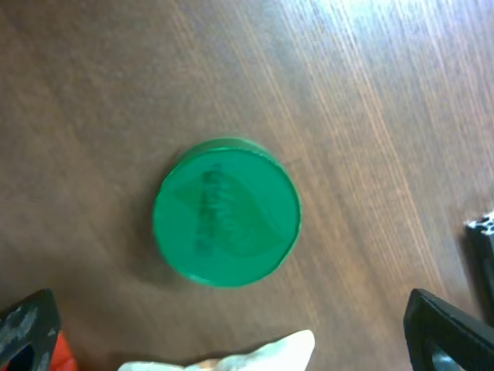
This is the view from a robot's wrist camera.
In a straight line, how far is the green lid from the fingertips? Roughly 57 millimeters.
